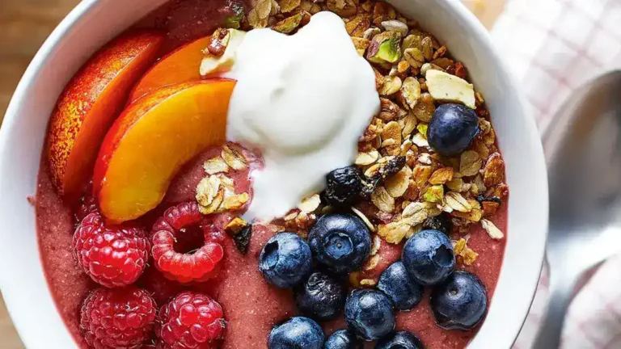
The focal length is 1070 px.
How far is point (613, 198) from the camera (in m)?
0.317
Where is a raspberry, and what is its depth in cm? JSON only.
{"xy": [178, 258], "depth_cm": 27.0}
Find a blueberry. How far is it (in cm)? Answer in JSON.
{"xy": [340, 242], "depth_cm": 27.0}
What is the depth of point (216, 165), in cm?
28.1
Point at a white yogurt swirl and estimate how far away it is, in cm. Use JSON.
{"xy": [299, 109], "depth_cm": 27.6}
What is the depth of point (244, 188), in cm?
28.2
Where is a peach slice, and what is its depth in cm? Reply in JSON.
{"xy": [94, 107], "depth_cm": 27.3}
